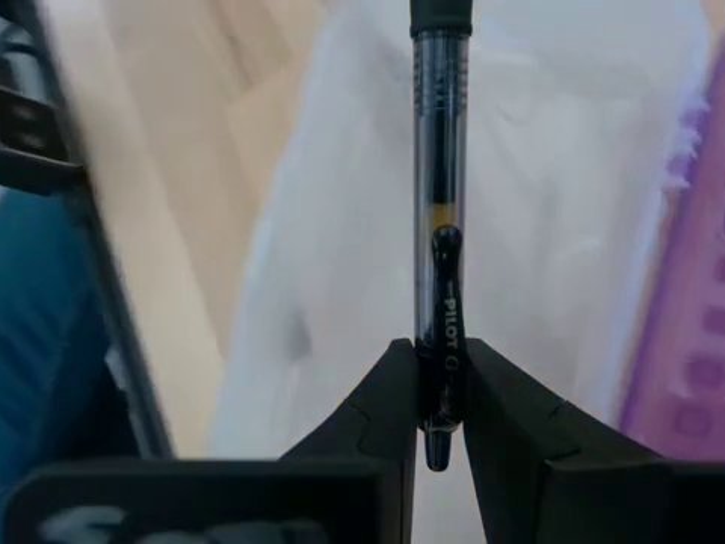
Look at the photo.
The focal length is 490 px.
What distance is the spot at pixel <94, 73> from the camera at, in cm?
29.2 centimeters

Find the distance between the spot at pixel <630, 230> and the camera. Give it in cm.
16.4 centimeters

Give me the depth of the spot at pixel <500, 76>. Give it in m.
0.192 meters

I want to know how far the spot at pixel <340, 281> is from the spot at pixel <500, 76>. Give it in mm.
107 millimeters

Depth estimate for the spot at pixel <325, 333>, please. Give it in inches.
8.4 inches

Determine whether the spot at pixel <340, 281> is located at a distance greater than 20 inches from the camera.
No

